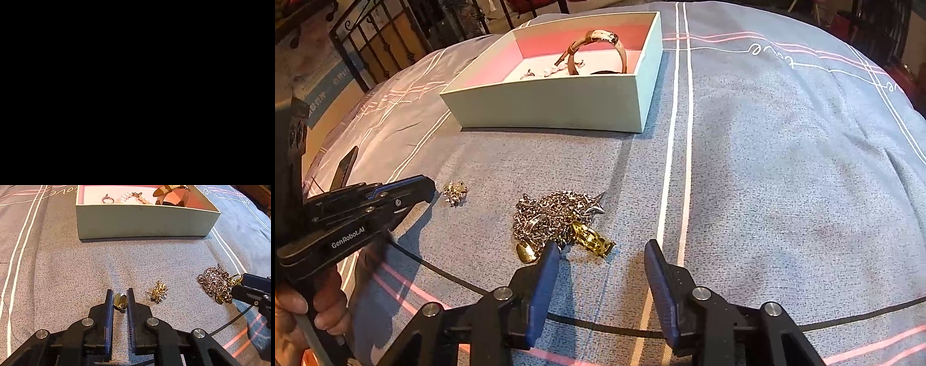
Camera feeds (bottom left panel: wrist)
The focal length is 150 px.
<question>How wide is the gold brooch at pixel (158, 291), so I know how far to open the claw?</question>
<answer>2.0 cm.</answer>
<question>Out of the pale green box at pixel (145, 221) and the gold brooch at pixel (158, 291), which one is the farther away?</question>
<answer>The pale green box.</answer>
